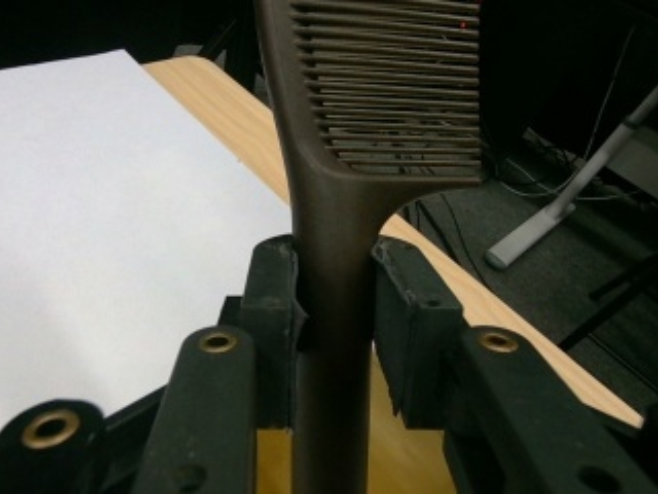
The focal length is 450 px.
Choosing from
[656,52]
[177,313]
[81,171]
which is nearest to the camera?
[177,313]

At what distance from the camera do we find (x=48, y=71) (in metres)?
0.392

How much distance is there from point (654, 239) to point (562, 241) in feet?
1.354

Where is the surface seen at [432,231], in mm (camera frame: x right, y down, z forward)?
(319, -48, 1416)

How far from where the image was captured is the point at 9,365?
22.1 centimetres

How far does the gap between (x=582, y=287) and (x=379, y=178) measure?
59.11 inches

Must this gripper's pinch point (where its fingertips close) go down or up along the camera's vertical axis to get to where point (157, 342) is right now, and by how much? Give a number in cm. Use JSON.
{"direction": "down", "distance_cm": 4.7}

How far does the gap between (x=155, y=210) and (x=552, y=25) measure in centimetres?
136.6

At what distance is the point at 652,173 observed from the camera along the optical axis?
50.92 inches

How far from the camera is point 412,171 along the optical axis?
0.085 metres

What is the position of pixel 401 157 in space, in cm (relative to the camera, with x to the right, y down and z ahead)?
(1.3, -1.7, 8.5)

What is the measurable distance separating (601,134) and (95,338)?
1647 millimetres

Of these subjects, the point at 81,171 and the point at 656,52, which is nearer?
the point at 81,171

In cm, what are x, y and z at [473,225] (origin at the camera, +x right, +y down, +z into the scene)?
(45.7, -6.9, 145.9)

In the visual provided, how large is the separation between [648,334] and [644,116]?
1.928ft

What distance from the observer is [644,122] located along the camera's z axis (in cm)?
125.3

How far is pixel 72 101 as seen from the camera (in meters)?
0.374

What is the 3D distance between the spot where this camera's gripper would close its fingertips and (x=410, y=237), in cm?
29.0

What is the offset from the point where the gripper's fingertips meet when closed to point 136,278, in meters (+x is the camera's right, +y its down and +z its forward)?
(-0.123, 0.012, 0.163)

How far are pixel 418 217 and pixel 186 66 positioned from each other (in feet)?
3.482

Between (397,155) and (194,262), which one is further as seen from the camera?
(194,262)

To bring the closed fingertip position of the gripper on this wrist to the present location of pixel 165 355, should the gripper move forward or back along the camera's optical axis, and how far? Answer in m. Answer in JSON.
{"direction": "forward", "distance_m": 0.135}

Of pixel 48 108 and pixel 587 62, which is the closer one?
pixel 48 108

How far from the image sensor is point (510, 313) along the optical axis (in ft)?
1.200

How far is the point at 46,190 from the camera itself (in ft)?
0.994

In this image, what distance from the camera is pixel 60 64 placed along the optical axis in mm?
403

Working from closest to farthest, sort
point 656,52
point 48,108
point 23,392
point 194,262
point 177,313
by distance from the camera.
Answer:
point 23,392
point 177,313
point 194,262
point 48,108
point 656,52
